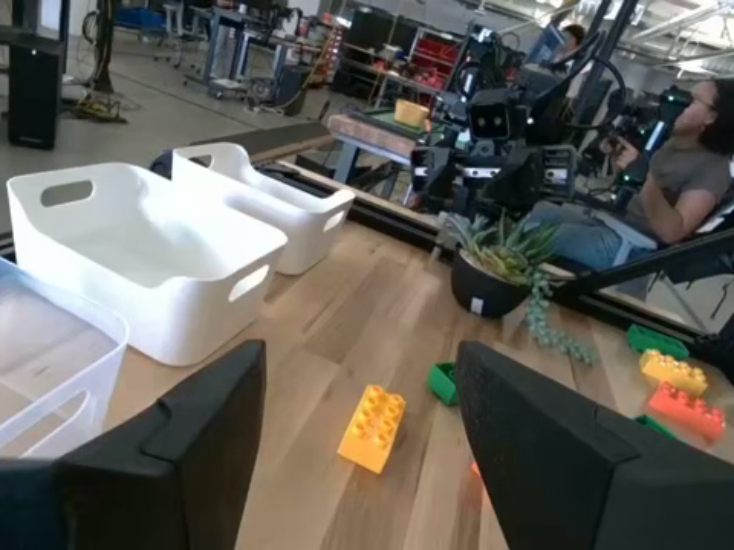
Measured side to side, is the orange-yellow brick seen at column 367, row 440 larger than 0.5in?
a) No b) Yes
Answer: b
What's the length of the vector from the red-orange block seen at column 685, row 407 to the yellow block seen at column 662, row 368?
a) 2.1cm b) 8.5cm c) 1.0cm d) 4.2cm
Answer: b
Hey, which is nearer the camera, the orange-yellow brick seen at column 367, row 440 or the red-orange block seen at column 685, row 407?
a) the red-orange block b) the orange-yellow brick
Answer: b
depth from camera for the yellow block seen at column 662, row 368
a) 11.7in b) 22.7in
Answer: b
